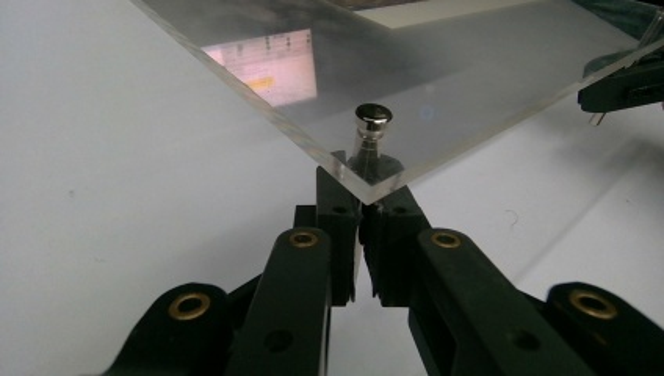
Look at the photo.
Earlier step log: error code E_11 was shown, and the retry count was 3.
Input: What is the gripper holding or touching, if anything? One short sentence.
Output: The gripper's jaws are at the shiny metal knob by the clear sheet's corner.
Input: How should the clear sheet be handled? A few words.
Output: Hold by edges, avoid scratching it.
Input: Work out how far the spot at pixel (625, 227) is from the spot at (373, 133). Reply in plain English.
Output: Estimated: 213 mm.
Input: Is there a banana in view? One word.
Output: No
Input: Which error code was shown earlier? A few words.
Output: Error code E_11
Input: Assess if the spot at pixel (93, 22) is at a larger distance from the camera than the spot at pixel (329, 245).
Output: yes
